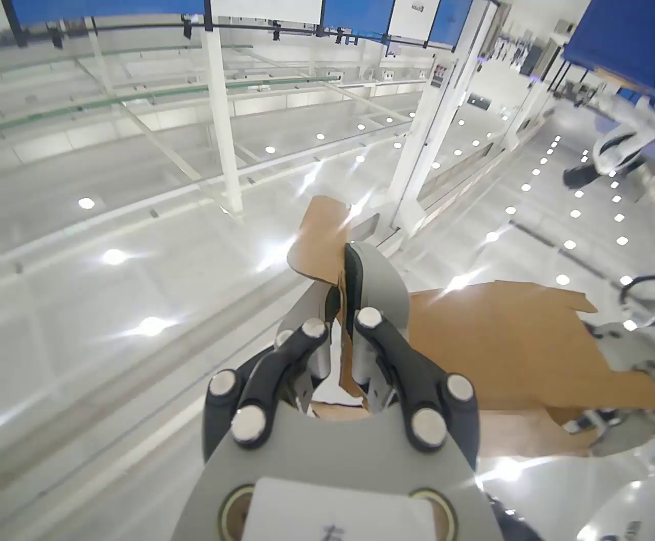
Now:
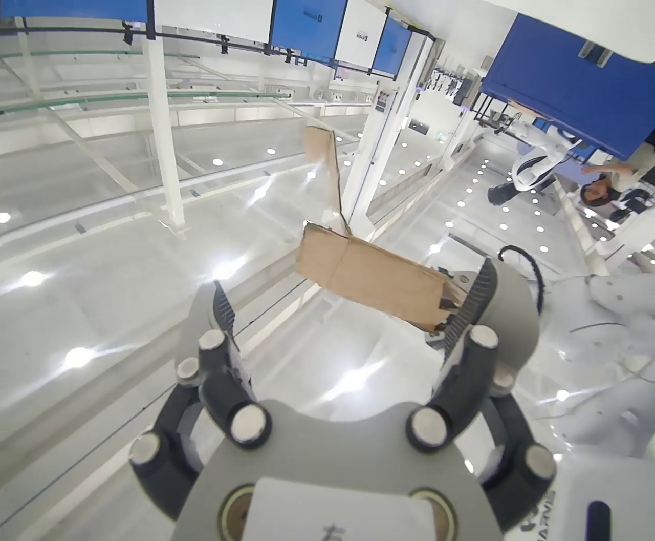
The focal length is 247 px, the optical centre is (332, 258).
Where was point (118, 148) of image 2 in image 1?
[182, 140]
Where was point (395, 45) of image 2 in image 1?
[454, 14]
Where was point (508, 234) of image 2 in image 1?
[580, 222]
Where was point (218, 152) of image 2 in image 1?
[271, 140]
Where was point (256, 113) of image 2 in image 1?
[306, 98]
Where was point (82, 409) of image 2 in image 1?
[152, 372]
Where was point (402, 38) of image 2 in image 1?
[463, 5]
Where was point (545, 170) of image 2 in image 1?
[633, 150]
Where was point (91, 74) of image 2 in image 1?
[155, 70]
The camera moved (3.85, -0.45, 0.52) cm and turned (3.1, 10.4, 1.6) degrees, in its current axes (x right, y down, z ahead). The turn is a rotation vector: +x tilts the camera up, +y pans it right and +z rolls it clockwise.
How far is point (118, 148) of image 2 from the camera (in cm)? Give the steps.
Same point in image 1: (182, 140)
Lens distortion: too large to triangulate
Depth: about 371.8 cm
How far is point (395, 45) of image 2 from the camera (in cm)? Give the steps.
Same point in image 1: (454, 14)
Lens distortion: too large to triangulate
Depth: about 444.0 cm
